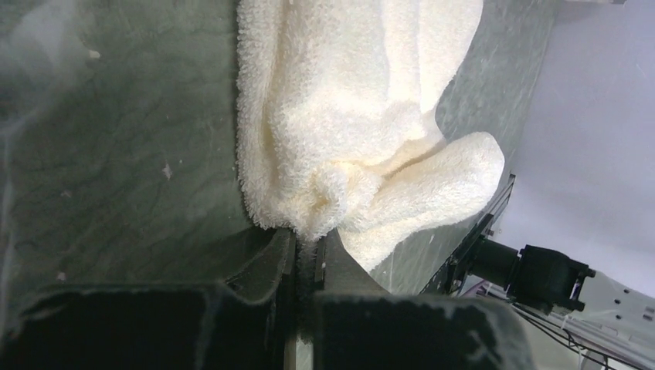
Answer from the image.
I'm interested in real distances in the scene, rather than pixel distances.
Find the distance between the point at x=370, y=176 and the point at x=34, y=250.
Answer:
11.4 cm or so.
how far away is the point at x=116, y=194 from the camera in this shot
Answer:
Approximately 9.1 cm.
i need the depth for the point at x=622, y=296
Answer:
Estimated at 40.4 cm.
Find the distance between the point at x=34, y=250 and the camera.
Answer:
I'd say 8.0 cm.
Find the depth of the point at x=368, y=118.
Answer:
That's 13.8 cm.
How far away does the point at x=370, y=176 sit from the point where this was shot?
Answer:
Around 14.7 cm.
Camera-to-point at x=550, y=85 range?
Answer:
The camera is 63.8 cm from the point at x=550, y=85.
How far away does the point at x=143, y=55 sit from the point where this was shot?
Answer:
It's roughly 8.6 cm from the lens.
